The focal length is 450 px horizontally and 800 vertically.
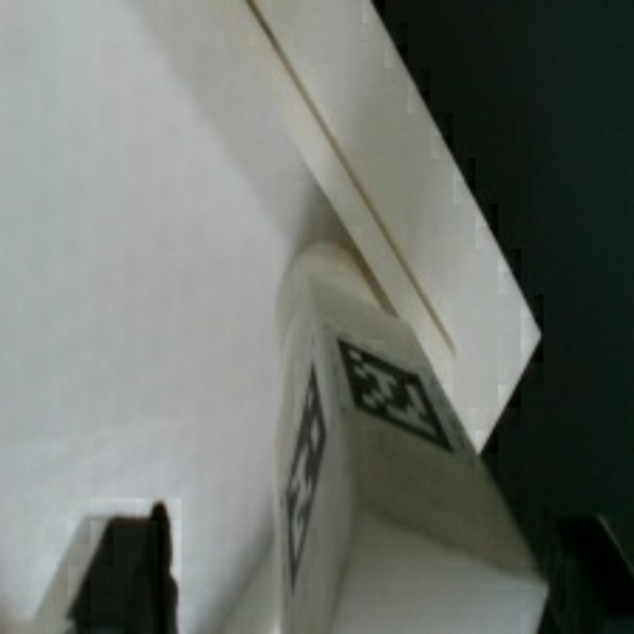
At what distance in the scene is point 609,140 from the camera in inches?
6.40

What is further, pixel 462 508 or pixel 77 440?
pixel 77 440

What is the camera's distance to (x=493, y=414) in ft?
0.458

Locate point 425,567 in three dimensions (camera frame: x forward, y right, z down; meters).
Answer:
(0.062, 0.015, 0.020)

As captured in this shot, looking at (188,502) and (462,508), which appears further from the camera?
(188,502)

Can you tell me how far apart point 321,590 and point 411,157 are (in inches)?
3.00

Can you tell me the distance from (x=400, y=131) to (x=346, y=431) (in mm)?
64

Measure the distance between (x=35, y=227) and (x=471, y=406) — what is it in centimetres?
13.5

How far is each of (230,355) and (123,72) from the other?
0.191 ft

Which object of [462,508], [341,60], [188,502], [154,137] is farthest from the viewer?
[188,502]

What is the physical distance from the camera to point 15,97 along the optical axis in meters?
0.128

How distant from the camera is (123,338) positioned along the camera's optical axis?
0.472 ft

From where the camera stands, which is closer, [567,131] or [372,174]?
[372,174]

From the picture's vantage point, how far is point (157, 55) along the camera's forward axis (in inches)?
5.21

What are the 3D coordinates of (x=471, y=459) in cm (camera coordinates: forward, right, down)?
(8.5, 2.8, 1.6)

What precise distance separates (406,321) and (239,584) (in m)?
0.085

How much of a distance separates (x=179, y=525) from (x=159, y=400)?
27mm

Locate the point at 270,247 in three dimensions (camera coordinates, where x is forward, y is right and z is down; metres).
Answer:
(0.147, -0.017, -0.012)

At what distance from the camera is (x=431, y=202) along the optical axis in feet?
0.411

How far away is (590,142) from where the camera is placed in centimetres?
16.1

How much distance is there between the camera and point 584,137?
161mm

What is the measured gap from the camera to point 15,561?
0.493ft

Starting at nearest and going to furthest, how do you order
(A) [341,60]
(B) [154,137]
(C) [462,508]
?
(C) [462,508]
(A) [341,60]
(B) [154,137]
